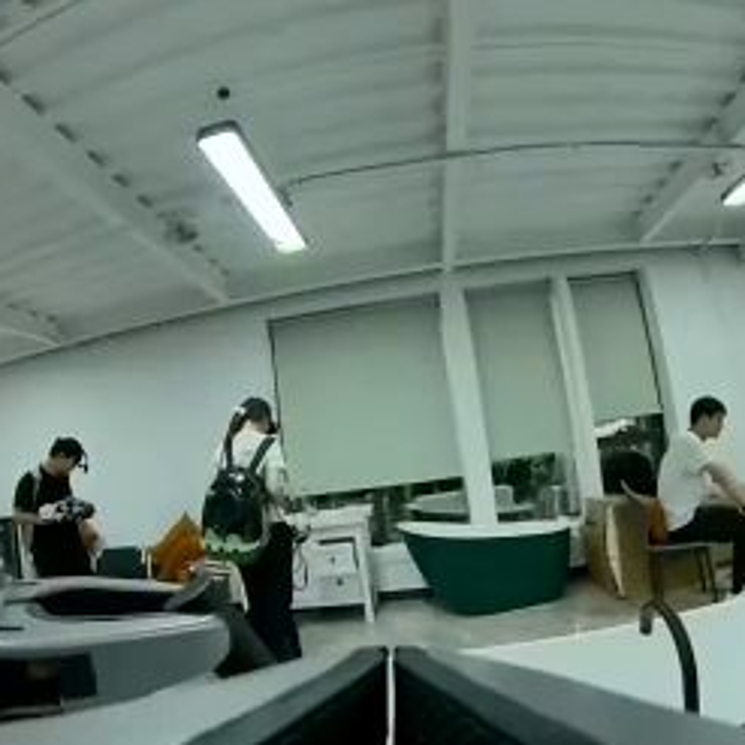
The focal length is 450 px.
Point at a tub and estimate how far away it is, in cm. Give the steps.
Pixel: (502, 568)
Edge pixels: (421, 569), (569, 565)
Apparent size = sqrt((569 - 421)**2 + (569 - 565)**2) = 148 px
True size ~ 101.1 cm
Depth = focal length * true size / apparent size = 450 * 101.1 / 148 = 307.4 cm
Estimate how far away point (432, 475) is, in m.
3.628
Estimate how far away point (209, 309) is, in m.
3.492
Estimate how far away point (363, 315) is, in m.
3.741
